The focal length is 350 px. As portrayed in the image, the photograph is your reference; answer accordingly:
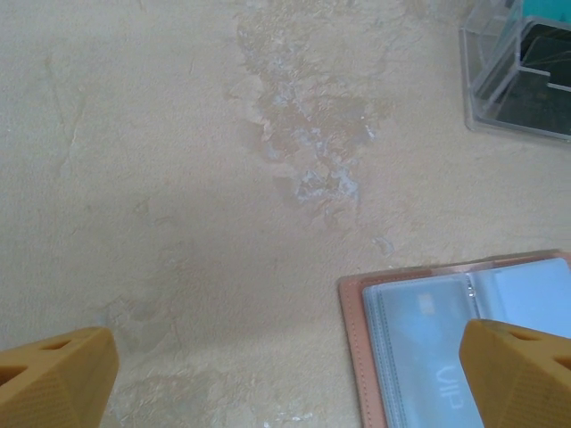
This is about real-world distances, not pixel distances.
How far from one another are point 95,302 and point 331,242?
13.3 centimetres

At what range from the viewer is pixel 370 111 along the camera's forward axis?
0.791 feet

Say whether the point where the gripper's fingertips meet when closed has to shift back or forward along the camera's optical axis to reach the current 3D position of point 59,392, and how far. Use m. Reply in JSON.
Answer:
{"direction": "back", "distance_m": 0.021}

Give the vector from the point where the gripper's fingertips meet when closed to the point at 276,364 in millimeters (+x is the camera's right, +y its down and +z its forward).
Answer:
(-4, 47, 90)

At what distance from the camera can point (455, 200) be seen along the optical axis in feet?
0.757

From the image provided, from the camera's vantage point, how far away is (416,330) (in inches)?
7.41

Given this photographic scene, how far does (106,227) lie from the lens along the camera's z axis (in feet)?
0.627

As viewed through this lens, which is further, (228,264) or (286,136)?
(286,136)

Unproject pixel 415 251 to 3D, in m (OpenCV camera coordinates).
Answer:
(0.083, 0.024, 0.215)

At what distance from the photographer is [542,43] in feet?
0.695

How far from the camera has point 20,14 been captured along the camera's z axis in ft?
0.728

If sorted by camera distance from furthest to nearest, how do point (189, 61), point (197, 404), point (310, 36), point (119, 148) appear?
1. point (310, 36)
2. point (189, 61)
3. point (119, 148)
4. point (197, 404)

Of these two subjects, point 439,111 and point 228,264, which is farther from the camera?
point 439,111

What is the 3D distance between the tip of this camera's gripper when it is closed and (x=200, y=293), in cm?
10.6

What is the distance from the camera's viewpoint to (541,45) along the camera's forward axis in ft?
0.696

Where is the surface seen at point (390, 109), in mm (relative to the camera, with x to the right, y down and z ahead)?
(76, -72, 244)

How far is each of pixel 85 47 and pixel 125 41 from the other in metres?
0.025

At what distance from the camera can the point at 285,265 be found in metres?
0.200

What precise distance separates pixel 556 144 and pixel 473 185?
8.4 centimetres

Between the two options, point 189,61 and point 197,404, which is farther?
point 189,61

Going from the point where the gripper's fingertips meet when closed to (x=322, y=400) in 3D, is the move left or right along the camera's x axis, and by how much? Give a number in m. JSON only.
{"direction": "right", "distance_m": 0.021}

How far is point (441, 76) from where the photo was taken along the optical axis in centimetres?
26.1

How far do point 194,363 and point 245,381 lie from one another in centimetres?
2.8

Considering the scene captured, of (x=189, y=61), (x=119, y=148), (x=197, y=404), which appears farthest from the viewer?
(x=189, y=61)

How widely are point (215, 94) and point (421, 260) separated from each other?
0.169 metres

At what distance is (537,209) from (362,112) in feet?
0.455

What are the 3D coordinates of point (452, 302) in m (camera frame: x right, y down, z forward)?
(0.097, 0.052, 0.196)
